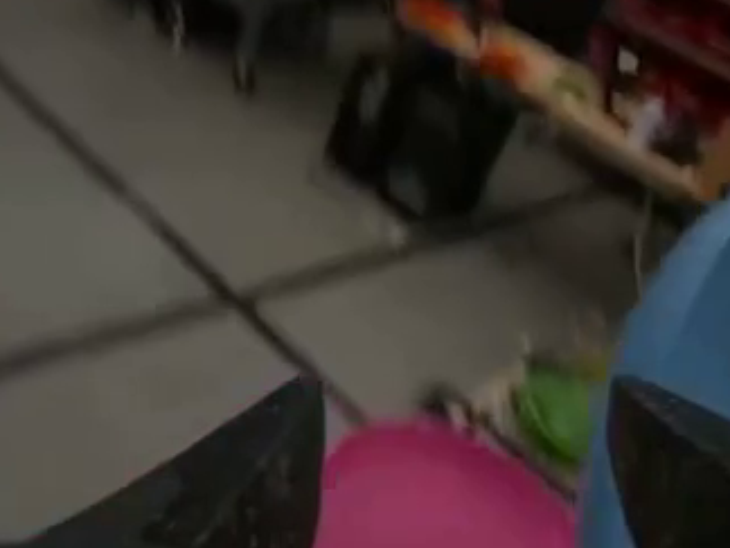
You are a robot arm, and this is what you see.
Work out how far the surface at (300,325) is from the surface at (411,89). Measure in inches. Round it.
My estimate is 48 in.
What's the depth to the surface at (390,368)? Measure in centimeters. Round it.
I'd say 220 cm.
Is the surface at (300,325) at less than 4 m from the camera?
yep
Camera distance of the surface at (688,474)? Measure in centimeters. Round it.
That's 8 cm.
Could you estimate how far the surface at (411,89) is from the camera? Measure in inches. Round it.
116 in from the camera.
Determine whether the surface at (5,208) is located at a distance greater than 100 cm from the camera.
yep
